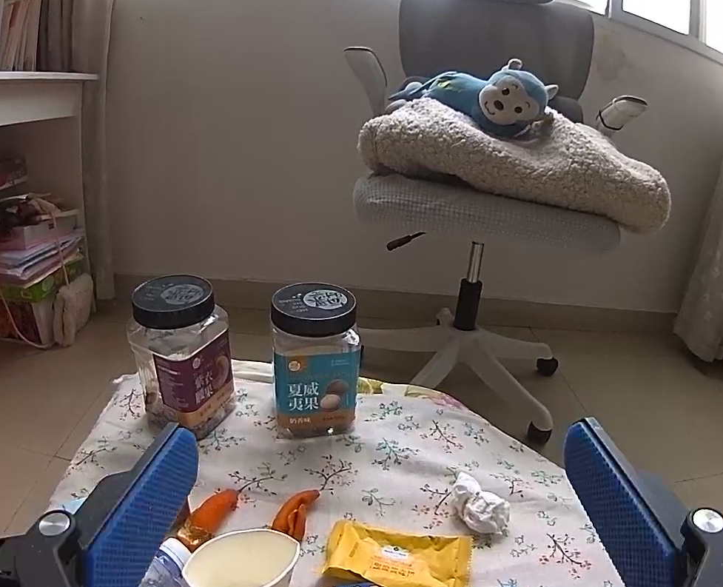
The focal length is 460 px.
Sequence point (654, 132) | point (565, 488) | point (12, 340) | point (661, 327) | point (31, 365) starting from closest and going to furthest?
point (565, 488) < point (31, 365) < point (12, 340) < point (654, 132) < point (661, 327)

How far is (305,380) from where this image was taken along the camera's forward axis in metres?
0.48

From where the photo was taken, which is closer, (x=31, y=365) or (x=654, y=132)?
(x=31, y=365)

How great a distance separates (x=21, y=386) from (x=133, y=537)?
1.18 meters

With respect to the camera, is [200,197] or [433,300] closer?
[200,197]

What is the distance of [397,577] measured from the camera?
1.068 feet

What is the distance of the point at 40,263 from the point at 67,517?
48.12 inches

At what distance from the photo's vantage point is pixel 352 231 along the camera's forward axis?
1.36 meters

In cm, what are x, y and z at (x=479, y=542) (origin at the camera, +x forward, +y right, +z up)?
(38.1, 11.1, -23.9)

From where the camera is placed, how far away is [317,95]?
3.972 ft

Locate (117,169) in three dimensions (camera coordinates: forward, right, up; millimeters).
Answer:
(1263, -777, 391)

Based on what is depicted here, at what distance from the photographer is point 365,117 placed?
123.6cm

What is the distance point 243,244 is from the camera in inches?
54.00

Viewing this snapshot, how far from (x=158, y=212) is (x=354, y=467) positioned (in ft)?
3.77

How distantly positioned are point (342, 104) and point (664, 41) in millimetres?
1106

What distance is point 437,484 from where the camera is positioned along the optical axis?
449 millimetres

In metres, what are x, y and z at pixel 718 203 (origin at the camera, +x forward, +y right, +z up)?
(1.140, 1.165, 0.304)

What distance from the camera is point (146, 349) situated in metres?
0.45

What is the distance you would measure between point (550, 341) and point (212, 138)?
1.22 m

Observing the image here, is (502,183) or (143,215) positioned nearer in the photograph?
(502,183)

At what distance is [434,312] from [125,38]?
4.346ft

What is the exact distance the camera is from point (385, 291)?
4.701ft

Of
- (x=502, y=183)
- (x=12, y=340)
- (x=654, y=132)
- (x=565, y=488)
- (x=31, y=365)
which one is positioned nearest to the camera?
(x=565, y=488)
